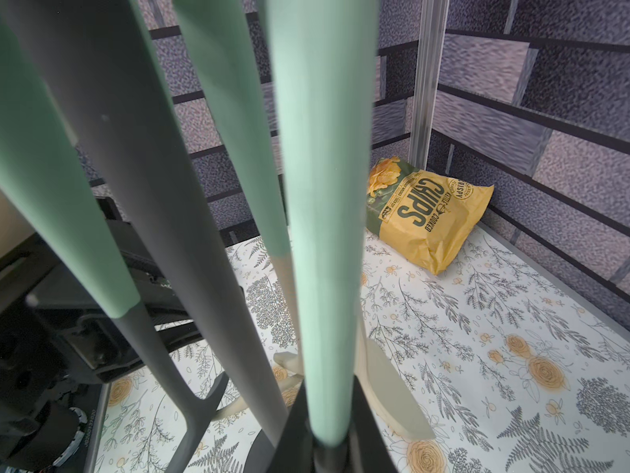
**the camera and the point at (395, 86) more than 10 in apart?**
yes

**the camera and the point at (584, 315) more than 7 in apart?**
yes

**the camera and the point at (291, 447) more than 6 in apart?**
no

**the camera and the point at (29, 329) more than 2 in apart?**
yes

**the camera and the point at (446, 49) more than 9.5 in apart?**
yes

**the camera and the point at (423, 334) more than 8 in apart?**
yes

